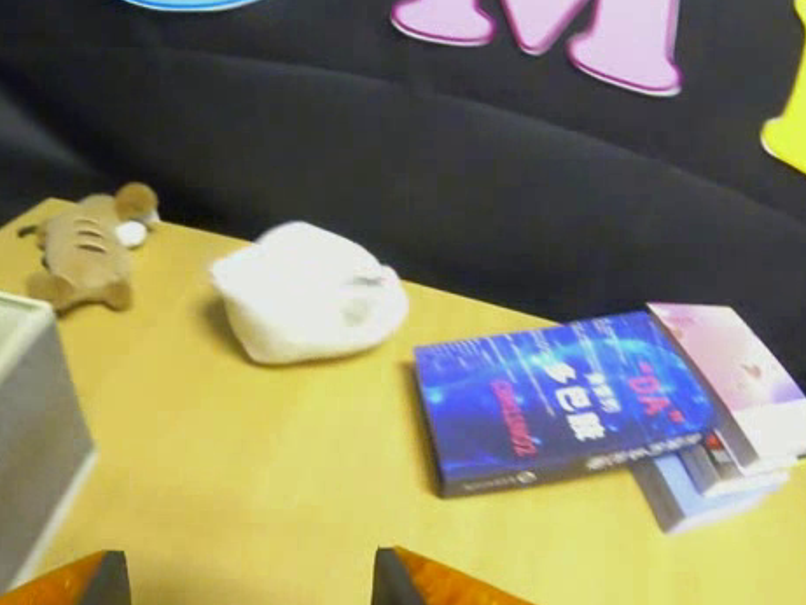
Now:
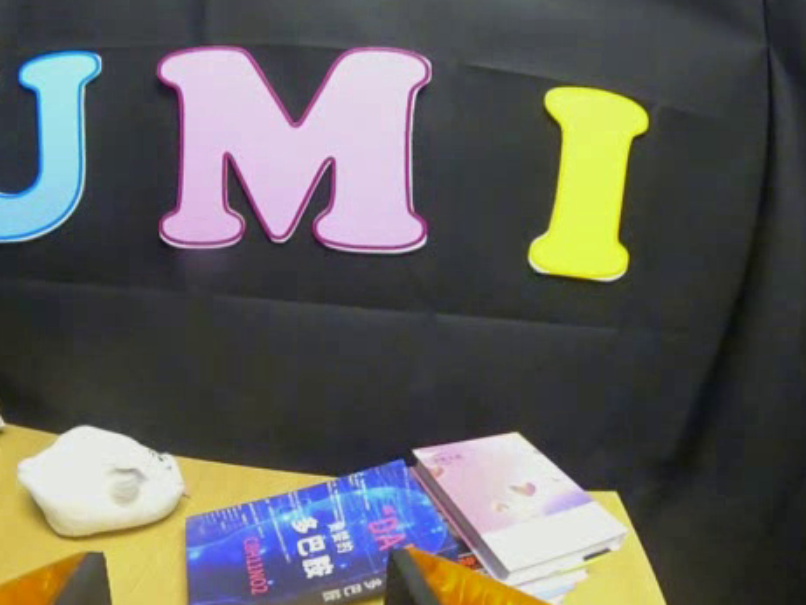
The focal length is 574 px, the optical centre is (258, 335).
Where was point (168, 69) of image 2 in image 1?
out of view
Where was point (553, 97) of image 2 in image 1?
[800, 1]
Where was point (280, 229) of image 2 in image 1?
[533, 41]
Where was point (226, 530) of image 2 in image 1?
[467, 369]
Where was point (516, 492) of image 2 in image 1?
[746, 372]
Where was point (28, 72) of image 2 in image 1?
out of view
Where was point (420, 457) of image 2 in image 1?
[656, 313]
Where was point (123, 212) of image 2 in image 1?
out of view
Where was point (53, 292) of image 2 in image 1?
[242, 70]
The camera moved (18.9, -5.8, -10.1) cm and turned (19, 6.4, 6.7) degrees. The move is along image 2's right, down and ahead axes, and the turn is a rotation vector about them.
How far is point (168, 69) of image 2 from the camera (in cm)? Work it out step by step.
Match in image 1: out of view, so can't triangulate
Depth ≈ 70.9 cm
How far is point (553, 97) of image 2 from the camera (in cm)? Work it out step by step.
Match in image 1: (800, 1)
Lens distortion: too large to triangulate
Depth ≈ 64.1 cm
